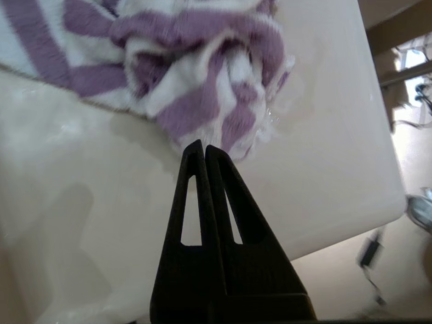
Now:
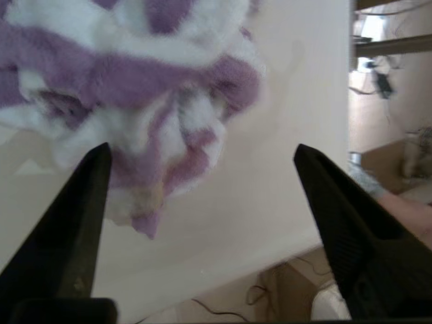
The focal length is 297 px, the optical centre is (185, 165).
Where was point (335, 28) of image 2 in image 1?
[347, 25]
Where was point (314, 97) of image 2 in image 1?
[342, 81]
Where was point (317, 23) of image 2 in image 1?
[331, 23]
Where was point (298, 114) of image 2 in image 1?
[330, 96]
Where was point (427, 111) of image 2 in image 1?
out of view
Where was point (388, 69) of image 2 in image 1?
out of view
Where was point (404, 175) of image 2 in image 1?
out of view
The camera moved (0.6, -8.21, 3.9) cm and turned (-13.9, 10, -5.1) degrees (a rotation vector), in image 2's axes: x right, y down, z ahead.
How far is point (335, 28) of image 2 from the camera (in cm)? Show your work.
In image 1: (347, 25)
Lens distortion: small
Without the rotation = (347, 25) rotated by (13.9, -10, 5.1) degrees = (318, -44)
Disparity in y = -44 - 28 = -72 px
Pixels from centre = -44 - 165 = -209 px
Depth = (focal length * move down - pixels from centre * move ahead) / disparity = (297 * (-8.21) - (-209) * 3.9) / (-72) = (-2438.37 - (-815.1)) / (-72) = -1623.27 / (-72) = 22.5 cm
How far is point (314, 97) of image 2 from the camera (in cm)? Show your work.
In image 1: (342, 81)
Lens distortion: small
Without the rotation = (342, 81) rotated by (13.9, -10, 5.1) degrees = (302, 19)
Disparity in y = 19 - 97 = -78 px
Pixels from centre = 19 - 165 = -146 px
Depth = (focal length * move down - pixels from centre * move ahead) / disparity = (297 * (-8.21) - (-146) * 3.9) / (-78) = (-2438.37 - (-569.4)) / (-78) = -1868.97 / (-78) = 24.0 cm
